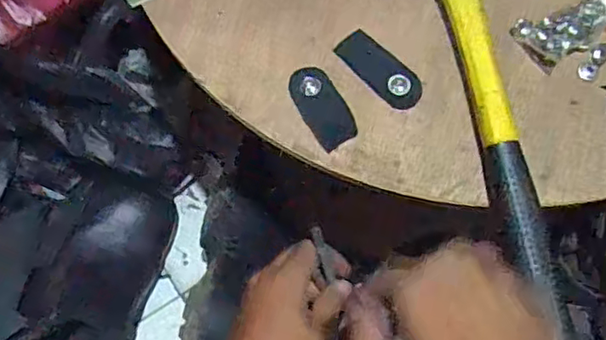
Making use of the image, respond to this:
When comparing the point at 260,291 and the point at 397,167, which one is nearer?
the point at 397,167

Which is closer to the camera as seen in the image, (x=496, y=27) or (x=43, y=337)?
(x=496, y=27)

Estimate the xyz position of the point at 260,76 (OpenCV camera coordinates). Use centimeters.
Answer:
(-2.8, -6.2, 39.9)

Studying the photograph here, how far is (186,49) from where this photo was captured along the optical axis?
1.321ft

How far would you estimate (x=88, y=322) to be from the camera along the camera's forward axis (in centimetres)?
63.2

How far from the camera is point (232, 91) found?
39.6 cm

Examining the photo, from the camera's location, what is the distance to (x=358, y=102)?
39.3 centimetres

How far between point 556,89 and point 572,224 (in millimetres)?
283

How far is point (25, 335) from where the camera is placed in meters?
0.585

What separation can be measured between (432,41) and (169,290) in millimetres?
434

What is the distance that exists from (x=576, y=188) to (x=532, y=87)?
7.0 cm

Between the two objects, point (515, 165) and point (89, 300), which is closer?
point (515, 165)

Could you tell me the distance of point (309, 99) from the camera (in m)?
0.390

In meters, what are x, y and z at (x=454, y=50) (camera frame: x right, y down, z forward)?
(0.098, -0.078, 0.395)

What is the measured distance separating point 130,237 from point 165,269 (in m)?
0.058

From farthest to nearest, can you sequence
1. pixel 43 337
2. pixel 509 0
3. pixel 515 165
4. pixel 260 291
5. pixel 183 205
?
pixel 183 205
pixel 43 337
pixel 260 291
pixel 509 0
pixel 515 165

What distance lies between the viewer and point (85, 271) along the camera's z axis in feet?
2.059

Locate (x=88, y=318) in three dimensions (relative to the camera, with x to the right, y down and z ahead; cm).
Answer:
(-22.2, 15.4, 63.2)

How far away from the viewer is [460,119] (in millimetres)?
388

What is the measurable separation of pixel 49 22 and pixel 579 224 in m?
0.581

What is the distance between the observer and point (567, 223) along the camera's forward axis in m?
0.629

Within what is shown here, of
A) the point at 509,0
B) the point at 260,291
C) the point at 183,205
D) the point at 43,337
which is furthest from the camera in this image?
the point at 183,205
